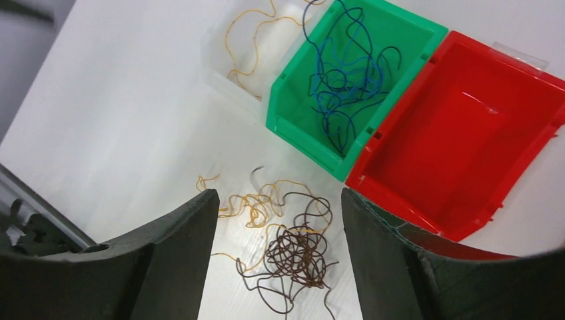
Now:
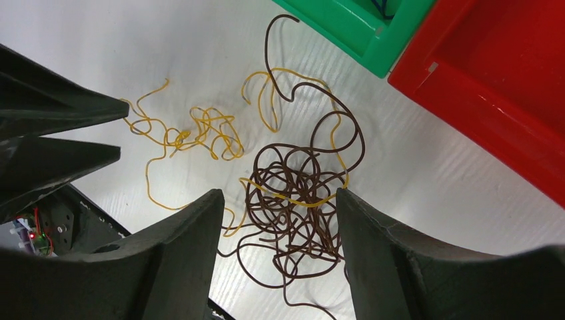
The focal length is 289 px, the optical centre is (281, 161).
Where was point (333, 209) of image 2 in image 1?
[319, 254]
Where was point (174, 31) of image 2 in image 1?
[227, 151]
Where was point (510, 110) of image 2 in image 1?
[392, 195]
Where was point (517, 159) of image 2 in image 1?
[400, 217]
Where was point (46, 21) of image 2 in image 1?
[135, 136]
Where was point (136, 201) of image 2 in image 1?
hidden
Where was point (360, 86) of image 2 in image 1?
[331, 186]
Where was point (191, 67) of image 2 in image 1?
[235, 171]
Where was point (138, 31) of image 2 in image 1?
[203, 149]
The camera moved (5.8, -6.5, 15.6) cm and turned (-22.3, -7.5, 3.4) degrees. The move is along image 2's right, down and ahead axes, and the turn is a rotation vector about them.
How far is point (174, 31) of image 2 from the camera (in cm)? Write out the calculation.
Match in image 1: (227, 151)
Lens distortion: small
Corrected for the turn = (227, 151) rotated by (22.3, 7.5, -3.4) degrees = (259, 34)
Parallax in x = 259 - 174 = 85 px
Pixels from centre = 259 - 281 = -22 px
Depth = (focal length * move right - pixels from centre * move ahead) / parallax = (289 * 5.8 - (-22) * 15.6) / 85 = (1676.2 - (-343.2)) / 85 = 2019.4 / 85 = 23.8 cm
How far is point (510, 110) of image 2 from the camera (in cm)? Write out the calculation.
Match in image 1: (392, 195)
Lens distortion: small
Corrected for the turn = (392, 195) rotated by (22.3, 7.5, -3.4) degrees = (442, 70)
Parallax in x = 442 - 510 = -68 px
Pixels from centre = 442 - 281 = 161 px
Depth = (focal length * move right - pixels from centre * move ahead) / parallax = (289 * 5.8 - 161 * 15.6) / (-68) = (1676.2 - 2511.6) / (-68) = -835.4 / (-68) = 12.3 cm
